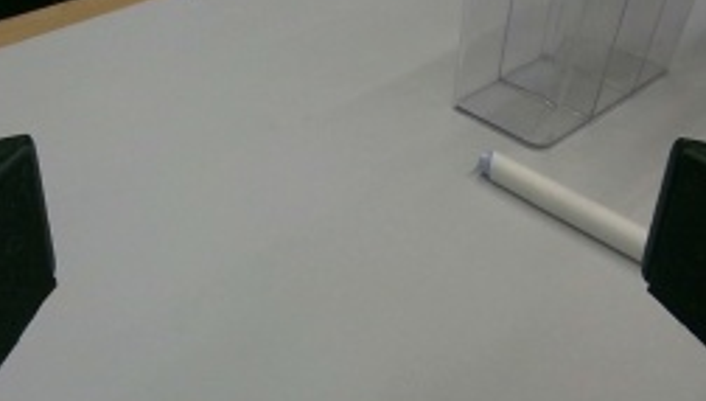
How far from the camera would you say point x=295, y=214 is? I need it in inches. Estimated at 10.6 in.
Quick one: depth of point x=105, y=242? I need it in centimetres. Around 25.4 cm.
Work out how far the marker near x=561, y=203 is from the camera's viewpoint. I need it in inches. 10.3 in or so.
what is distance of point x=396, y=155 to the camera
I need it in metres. Estimated at 0.305 m.
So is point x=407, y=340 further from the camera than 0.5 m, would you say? No.
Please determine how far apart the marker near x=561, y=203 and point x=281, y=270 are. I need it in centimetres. Around 12.0 cm, point to point.
